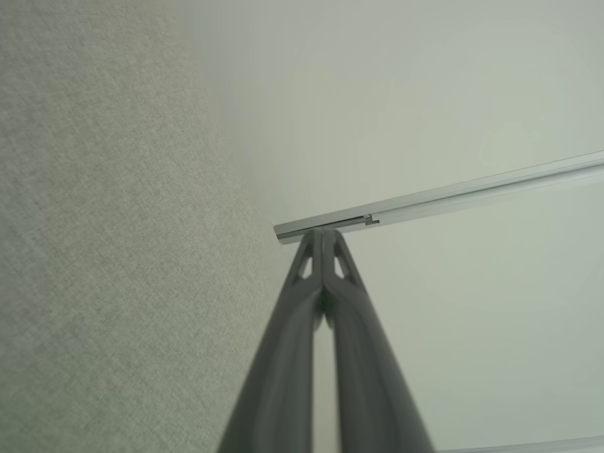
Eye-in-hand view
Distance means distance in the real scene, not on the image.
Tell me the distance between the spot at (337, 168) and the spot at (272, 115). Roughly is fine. 18 cm
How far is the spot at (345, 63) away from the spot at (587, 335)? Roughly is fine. 97 cm
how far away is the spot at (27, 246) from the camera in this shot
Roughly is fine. 15 cm
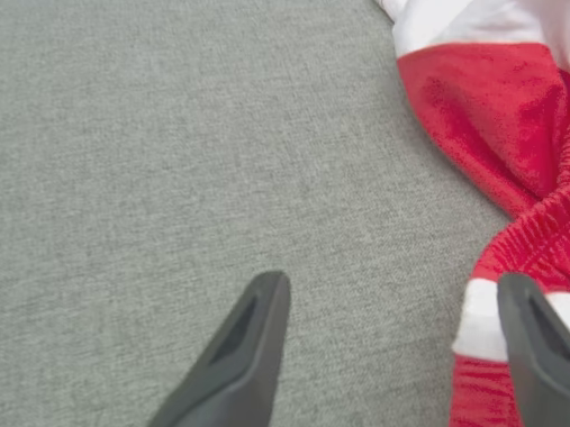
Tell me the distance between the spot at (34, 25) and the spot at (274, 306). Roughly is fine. 24 cm
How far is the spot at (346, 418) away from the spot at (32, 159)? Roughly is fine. 15 cm
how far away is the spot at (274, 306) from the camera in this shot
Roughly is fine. 9 cm
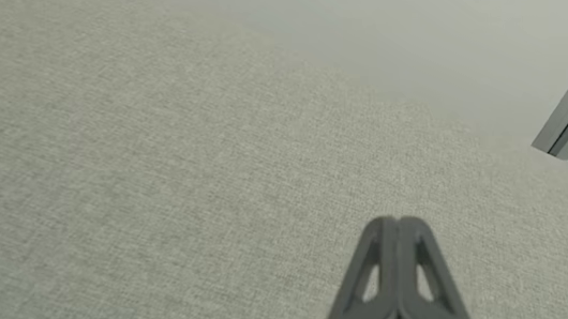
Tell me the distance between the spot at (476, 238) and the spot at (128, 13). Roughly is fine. 28 cm
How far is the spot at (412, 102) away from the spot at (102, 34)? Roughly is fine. 22 cm
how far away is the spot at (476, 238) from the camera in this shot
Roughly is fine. 28 cm
